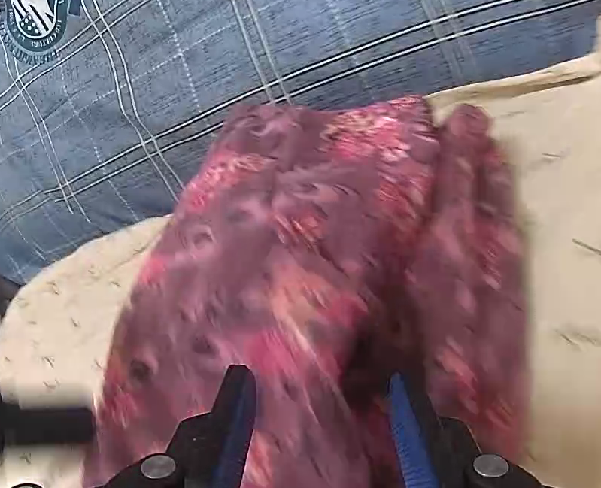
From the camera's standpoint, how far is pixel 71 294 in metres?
0.457

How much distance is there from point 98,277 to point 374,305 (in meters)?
0.361

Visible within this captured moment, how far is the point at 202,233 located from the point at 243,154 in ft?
0.217

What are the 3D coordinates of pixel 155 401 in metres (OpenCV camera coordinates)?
(-0.069, 0.074, 0.203)

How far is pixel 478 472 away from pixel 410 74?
1.124 ft

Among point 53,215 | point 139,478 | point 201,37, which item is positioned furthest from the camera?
point 53,215

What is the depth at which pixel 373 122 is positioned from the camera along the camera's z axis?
28.0 cm

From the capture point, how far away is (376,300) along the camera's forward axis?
0.182 meters

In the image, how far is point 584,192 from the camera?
21.8 cm

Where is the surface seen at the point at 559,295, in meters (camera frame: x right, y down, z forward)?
(0.120, 0.024, 0.191)

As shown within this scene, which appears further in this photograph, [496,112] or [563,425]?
[496,112]

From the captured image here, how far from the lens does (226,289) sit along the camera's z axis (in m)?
0.203

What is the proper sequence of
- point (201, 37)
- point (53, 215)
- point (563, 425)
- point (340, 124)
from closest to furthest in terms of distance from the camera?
point (563, 425), point (340, 124), point (201, 37), point (53, 215)

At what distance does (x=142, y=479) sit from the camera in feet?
0.242

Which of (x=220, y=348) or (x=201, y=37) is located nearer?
(x=220, y=348)

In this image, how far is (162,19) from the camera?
410 millimetres

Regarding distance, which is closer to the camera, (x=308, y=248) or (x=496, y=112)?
(x=308, y=248)

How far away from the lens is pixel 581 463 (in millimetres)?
138

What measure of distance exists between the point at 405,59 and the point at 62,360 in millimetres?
404

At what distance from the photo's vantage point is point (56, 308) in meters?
0.454

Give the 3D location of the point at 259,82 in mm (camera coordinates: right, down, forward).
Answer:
(-38, -148, 405)

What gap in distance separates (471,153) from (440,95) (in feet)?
0.440

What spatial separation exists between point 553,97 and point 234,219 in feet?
0.807
